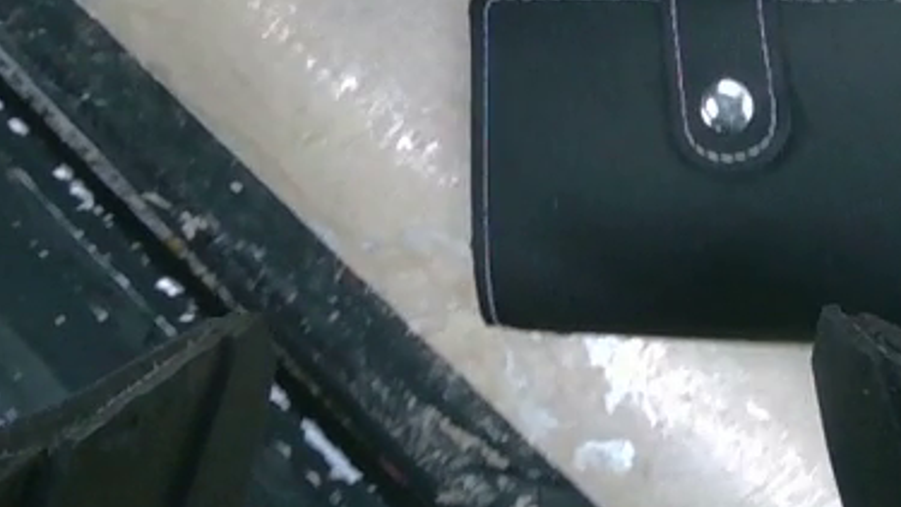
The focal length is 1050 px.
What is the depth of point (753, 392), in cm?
22.8
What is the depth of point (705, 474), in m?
0.232
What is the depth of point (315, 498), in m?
0.252
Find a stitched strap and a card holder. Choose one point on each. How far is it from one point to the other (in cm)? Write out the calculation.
Stitched strap: pixel (726, 66), depth ≈ 19.6 cm
Card holder: pixel (753, 126), depth ≈ 19.4 cm
Offset across the image ≈ 1.2 cm
Depth offset = 19.6 − 19.4 = 0.2 cm
Total distance = √(offset across the image² + depth offset²) = √(1.2² + 0.2²) = 1.2 cm
